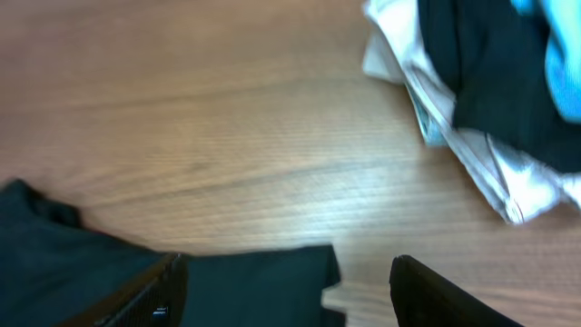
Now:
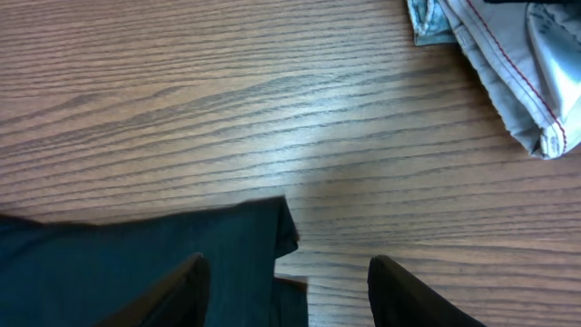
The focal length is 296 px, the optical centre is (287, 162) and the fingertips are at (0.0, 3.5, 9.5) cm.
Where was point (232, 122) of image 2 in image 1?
[300, 190]
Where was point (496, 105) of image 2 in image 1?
[479, 188]
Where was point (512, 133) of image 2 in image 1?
[493, 207]
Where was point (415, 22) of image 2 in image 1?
[423, 132]
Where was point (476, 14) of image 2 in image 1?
[457, 133]
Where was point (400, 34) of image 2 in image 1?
[415, 139]
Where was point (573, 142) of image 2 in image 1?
[528, 212]
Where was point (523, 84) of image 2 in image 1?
[490, 176]
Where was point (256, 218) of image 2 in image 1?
[312, 259]
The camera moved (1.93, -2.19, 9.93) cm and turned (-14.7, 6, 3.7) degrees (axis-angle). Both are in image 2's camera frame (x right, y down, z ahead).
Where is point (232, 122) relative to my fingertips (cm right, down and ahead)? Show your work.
In image 1: (300, 190)
Lens distortion: small
With the camera's turn undone = (300, 190) rotated by (14.7, -6, -3.7) degrees = (268, 114)
Parallax in x = 268 − 232 = 36 px
Pixels from centre = 268 − 287 = -19 px
Depth = (focal length × move right − pixels from centre × move ahead) ÷ parallax = (296 × 1.93 − (-19) × 9.93) ÷ 36 = (571.28 − (-188.67)) ÷ 36 = 759.95 ÷ 36 = 21.1 cm
Right of the camera = (x − centre x) × depth ÷ focal length = (232 − 287) × 21.1 ÷ 296 = -3.9 cm
Down from the camera = (y − centre y) × depth ÷ focal length = (122 − 162) × 21.1 ÷ 296 = -2.9 cm
From the fingertips = (right, down, depth) − fingertips = (-3.9, -2.9, 21.1) − (0.0, 3.5, 9.5) = (-3.9, -6.4, 11.6) cm
Would the fingertips close on that exact spot? no
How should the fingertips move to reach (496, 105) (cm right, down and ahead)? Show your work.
In image 1: (479, 188)
Lens distortion: small
With the camera's turn undone = (479, 188) rotated by (14.7, -6, -3.7) degrees = (439, 101)
Parallax in x = 439 − 496 = -57 px
Pixels from centre = 439 − 287 = 152 px
Depth = (focal length × move right − pixels from centre × move ahead) ÷ parallax = (296 × 1.93 − 152 × 9.93) ÷ (-57) = (571.28 − 1509.36) ÷ (-57) = -938.08 ÷ (-57) = 16.5 cm
Right of the camera ≈ 11.8 cm
Down from the camera ≈ -3.2 cm
From the fingertips = (right, down, depth) − fingertips = (11.8, -3.2, 16.5) − (0.0, 3.5, 9.5) = (11.8, -6.7, 7.0) cm
Would the fingertips close on that exact spot? no
